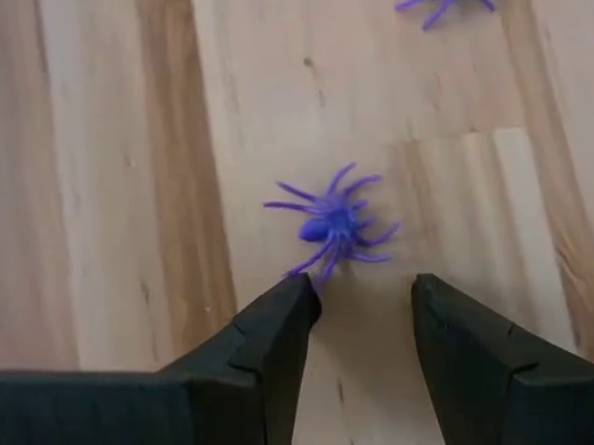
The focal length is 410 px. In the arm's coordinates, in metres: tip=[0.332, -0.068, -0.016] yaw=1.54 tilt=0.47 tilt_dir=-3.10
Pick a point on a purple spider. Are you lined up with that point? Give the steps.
Purple spider: pixel (335, 226)
Where the gripper would land: (363, 293)
Gap right in the image ≈ -0.008 m
Gap up in the image ≈ 0.017 m
Image right, in the arm's axes = (cos(yaw), sin(yaw)) = (cos(1.54), sin(1.54)) = (0.031, 1.000)
Image up, in the arm's axes = (-sin(yaw), cos(yaw)) = (-1.000, 0.031)
Move = gap right * image right + gap up * image up = -0.008 * (0.031, 1.000) + 0.017 * (-1.000, 0.031) = (-0.017, -0.007) m
Target = tip + move = (0.332, -0.068) + (-0.017, -0.007) = (0.315, -0.075) m
Length of the move = sqrt((-0.017)^2 + (-0.007)^2) = 0.018 m
Lined up (within 0.02 m)? 0.018 < 0.02, so yes
